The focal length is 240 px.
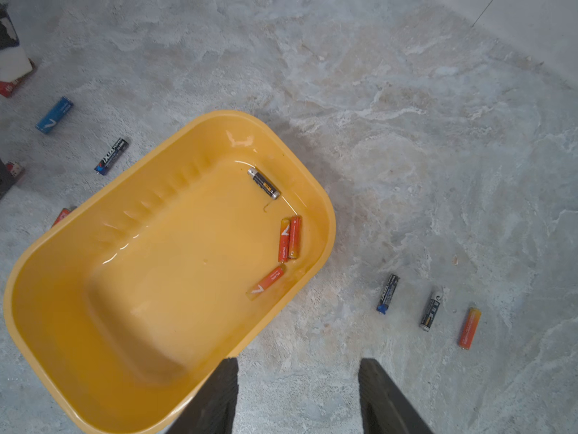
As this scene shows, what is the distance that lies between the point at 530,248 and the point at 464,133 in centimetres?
15.6

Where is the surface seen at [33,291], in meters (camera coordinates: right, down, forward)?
(-0.206, 0.056, 0.201)

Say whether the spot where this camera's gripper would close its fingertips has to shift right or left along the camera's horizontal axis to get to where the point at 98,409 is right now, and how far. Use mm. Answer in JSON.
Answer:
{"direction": "left", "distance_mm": 151}

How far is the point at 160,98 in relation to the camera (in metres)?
0.308

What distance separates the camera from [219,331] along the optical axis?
24.9 centimetres

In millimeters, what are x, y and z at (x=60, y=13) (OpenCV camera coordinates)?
(-283, -236, 326)

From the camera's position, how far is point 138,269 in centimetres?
25.8

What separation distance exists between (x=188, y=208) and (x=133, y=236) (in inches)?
2.39

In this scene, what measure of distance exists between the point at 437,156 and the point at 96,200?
369 millimetres

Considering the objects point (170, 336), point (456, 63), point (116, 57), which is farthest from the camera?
point (456, 63)

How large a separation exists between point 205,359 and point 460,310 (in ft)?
0.937

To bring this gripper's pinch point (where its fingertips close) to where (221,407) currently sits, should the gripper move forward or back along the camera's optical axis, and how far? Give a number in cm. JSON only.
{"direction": "back", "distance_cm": 2.6}

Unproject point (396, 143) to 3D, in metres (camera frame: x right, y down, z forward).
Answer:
(0.137, -0.087, 0.311)

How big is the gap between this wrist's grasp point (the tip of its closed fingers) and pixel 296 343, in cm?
17.5

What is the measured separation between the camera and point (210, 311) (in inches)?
9.97

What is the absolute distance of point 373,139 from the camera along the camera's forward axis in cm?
31.0

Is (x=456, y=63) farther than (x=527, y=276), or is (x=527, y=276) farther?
(x=456, y=63)

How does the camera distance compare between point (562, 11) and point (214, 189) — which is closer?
point (214, 189)

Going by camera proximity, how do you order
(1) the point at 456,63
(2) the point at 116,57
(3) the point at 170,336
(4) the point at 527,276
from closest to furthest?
(3) the point at 170,336
(4) the point at 527,276
(2) the point at 116,57
(1) the point at 456,63

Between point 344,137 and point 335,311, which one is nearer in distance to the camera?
point 335,311

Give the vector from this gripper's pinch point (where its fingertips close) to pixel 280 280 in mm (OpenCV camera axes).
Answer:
(-13, 10, 170)

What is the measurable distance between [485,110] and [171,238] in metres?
0.430

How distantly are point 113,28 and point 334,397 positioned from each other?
1.592 feet

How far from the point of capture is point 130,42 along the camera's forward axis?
12.69 inches

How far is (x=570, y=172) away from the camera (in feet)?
1.034

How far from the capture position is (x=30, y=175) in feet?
0.918

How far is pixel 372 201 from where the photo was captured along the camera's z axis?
0.958ft
